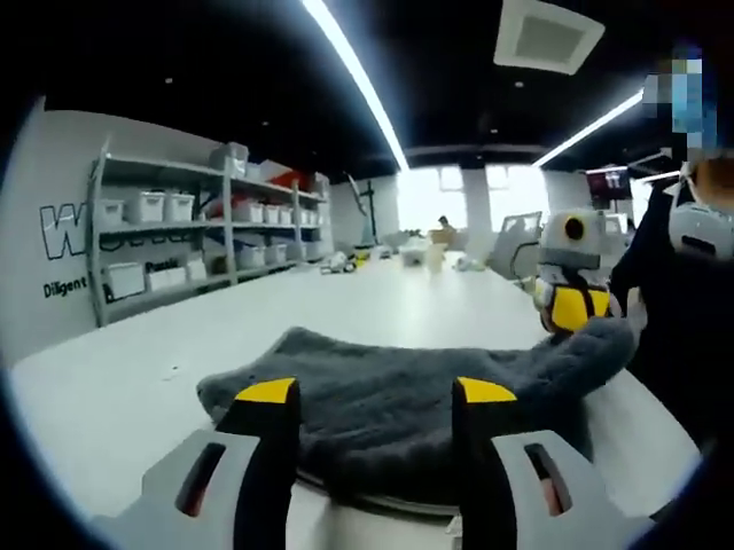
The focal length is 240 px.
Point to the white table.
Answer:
(149, 389)

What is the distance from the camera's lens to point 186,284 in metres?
1.855

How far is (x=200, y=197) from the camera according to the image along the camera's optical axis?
93.07 inches

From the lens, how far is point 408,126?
359.9cm

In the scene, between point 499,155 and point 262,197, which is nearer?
point 262,197

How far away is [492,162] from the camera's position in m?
4.879

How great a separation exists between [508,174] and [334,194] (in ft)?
14.600

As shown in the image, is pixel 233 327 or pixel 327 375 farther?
pixel 233 327

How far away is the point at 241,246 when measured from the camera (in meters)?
3.234

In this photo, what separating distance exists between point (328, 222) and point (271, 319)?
4.763 meters

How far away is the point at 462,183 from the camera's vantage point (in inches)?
211.61

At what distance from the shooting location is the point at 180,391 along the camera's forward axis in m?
0.204

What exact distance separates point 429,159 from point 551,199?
3210 mm

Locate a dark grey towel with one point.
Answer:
(424, 395)

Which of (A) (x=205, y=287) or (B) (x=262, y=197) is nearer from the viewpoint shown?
(A) (x=205, y=287)

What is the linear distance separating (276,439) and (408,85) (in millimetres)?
3400

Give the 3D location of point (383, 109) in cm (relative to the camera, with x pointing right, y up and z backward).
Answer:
(15.9, 215.4, -266.5)

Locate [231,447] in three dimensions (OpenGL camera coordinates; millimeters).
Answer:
(-45, -55, -53)

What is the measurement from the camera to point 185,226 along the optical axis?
65.46 inches
